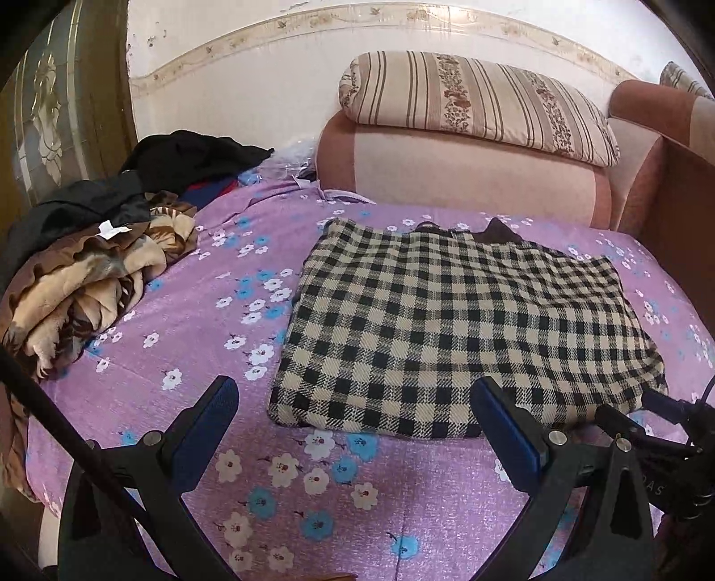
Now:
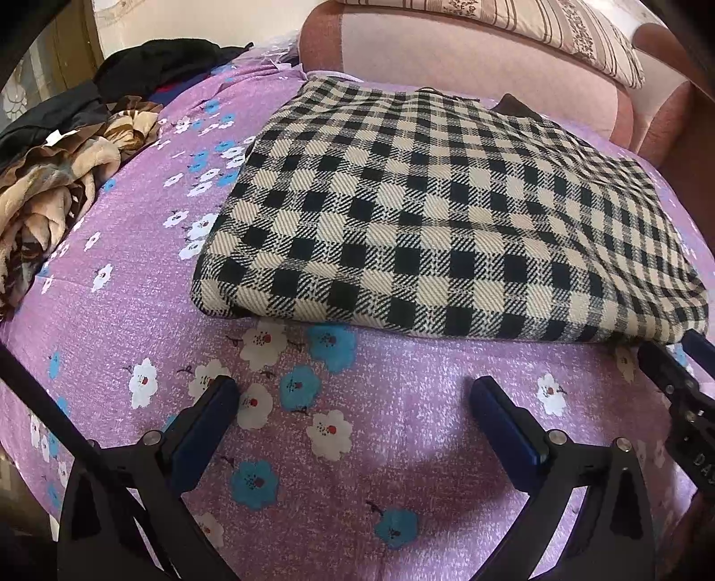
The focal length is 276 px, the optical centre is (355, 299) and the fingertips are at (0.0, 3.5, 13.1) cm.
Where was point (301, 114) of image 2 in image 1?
[332, 266]
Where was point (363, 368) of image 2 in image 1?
[382, 458]
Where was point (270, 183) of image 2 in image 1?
[316, 335]
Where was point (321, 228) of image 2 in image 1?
[355, 373]
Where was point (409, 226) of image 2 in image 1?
[411, 372]
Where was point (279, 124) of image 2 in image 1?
[317, 277]
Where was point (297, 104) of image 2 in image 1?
[327, 252]
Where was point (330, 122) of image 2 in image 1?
[355, 280]
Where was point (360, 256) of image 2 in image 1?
[380, 392]
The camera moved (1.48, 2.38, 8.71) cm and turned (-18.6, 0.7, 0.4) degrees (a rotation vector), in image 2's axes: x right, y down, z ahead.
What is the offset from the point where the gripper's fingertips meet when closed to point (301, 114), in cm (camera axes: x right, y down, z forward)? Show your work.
In image 1: (332, 266)
Lens distortion: too large to triangulate
Depth by eye: about 19.4 cm
Right of the camera: about -4.6 cm
Down from the camera: about -15.8 cm
From the fingertips = (right, down, depth) - fingertips = (-4.6, -15.8, 19.4) - (0.0, 3.5, 13.1) = (-4.6, -19.3, 6.3) cm
Is that point where the fingertips would close? no
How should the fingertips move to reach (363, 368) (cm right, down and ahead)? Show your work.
In image 1: (382, 458)
Lens distortion: too large to triangulate
Depth by eye: about 11.8 cm
Right of the camera = (x - centre x) * depth / focal length = (363 - 355) * 11.8 / 276 = 0.3 cm
Down from the camera = (y - centre y) * depth / focal length = (368 - 299) * 11.8 / 276 = 3.0 cm
From the fingertips = (right, down, depth) - fingertips = (0.3, 3.0, 11.8) - (0.0, 3.5, 13.1) = (0.3, -0.5, -1.3) cm
Is that point where the fingertips would close? yes
